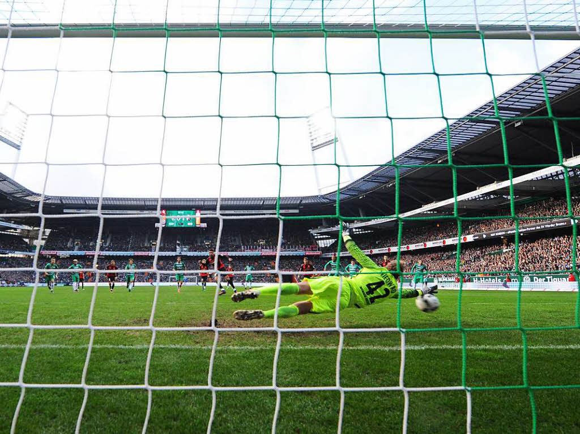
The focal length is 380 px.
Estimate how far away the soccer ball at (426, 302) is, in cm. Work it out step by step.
Edge pixels: (415, 303), (440, 303)
True size ≈ 32.5 cm
Size in pixels = 440 − 415 = 25 px
Depth = focal length × true size ÷ size in pixels = 380 × 32.5 ÷ 25 = 494.0 cm
